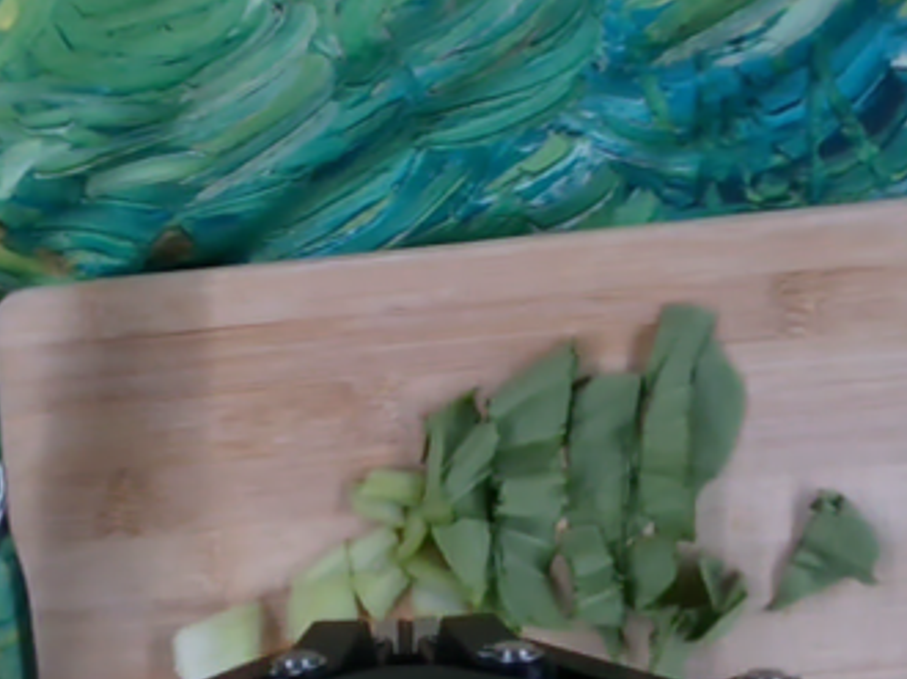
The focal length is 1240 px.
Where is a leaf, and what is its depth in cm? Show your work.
Position in the image: (836, 551)
Edges: (796, 547), (874, 582)
Span in the image = √((874 - 796)² + (582 - 547)²) = 85 px
True span ≈ 2.4 cm
Depth = focal length · true span / span in the image = 1240 · 2.4 / 85 = 35.0 cm
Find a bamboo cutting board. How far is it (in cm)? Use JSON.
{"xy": [207, 388], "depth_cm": 37.2}
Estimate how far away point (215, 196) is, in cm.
38.9
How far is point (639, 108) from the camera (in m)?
0.392
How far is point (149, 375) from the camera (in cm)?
37.4
